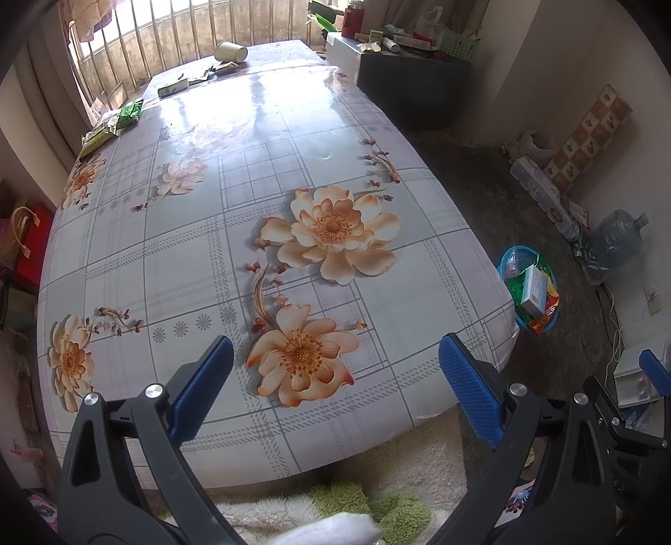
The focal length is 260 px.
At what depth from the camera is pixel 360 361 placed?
0.201 metres

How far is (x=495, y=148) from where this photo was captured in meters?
1.157

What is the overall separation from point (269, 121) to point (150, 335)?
0.314 meters

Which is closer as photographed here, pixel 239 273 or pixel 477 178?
pixel 239 273

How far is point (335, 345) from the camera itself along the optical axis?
0.671 feet

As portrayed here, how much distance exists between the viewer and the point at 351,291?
226 mm

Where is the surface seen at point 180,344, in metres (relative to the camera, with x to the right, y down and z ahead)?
(-0.138, 0.068, 0.189)

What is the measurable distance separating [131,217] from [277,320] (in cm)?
22.9

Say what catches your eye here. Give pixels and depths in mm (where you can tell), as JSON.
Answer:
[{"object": "tipped paper cup", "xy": [230, 51]}, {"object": "floral table", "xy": [176, 268], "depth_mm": 218}, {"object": "flat box", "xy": [172, 86], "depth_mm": 400}]

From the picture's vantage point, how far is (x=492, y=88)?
825mm

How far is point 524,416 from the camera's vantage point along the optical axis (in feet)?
0.164

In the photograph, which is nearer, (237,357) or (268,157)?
(237,357)

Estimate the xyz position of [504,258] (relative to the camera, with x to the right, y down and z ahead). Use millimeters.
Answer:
(439, -22, 580)

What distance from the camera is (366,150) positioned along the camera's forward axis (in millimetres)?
306

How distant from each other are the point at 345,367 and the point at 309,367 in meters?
0.029

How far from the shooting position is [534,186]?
0.983 metres

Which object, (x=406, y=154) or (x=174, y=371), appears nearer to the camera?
(x=174, y=371)

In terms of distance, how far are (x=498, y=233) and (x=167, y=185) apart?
1052mm
